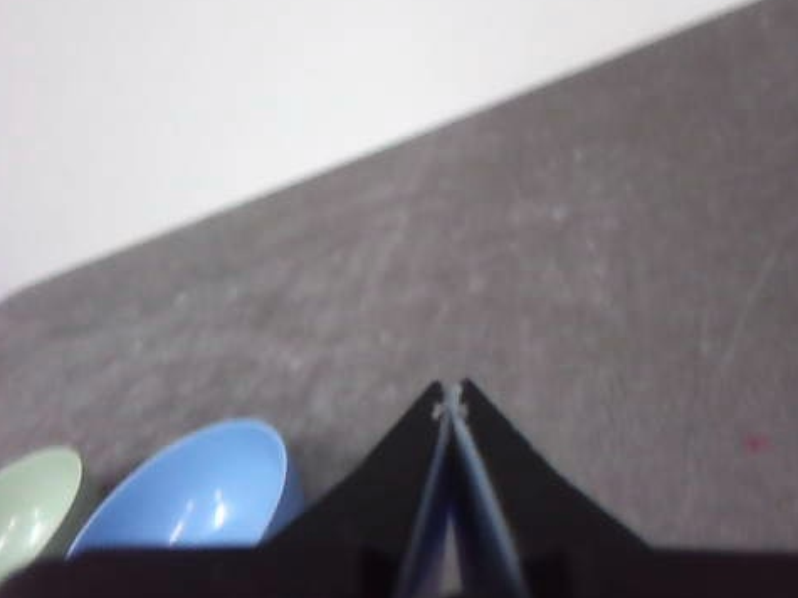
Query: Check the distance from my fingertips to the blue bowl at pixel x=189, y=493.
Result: Roughly 36 centimetres.
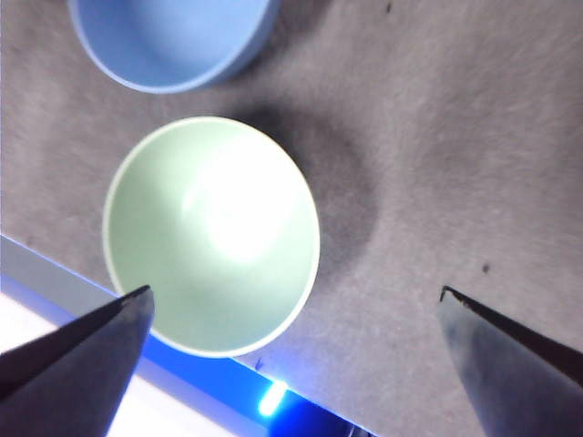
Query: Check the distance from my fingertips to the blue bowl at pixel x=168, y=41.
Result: Roughly 23 centimetres.
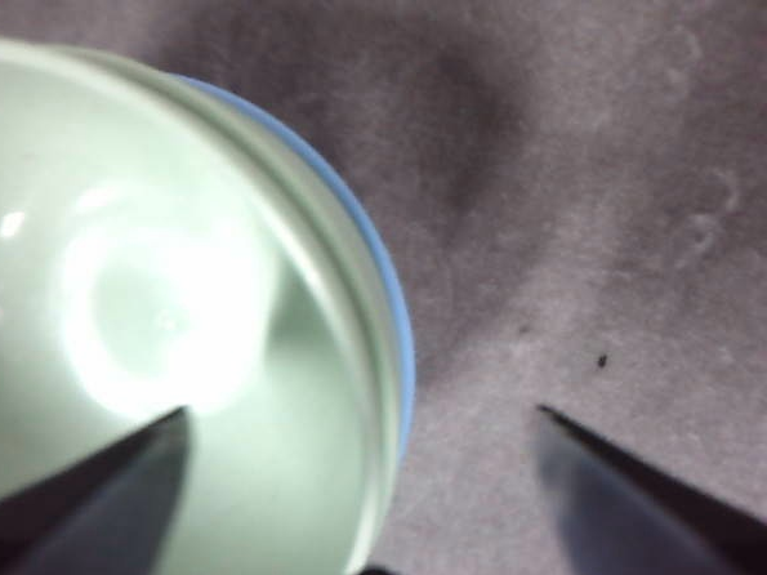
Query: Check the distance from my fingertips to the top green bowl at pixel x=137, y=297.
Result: Roughly 8 centimetres.
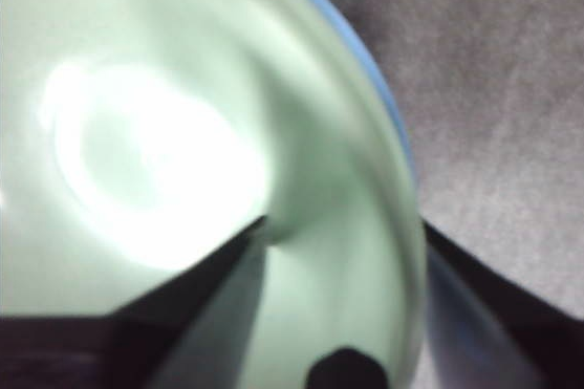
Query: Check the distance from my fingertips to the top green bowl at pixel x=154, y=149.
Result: Roughly 7 centimetres.
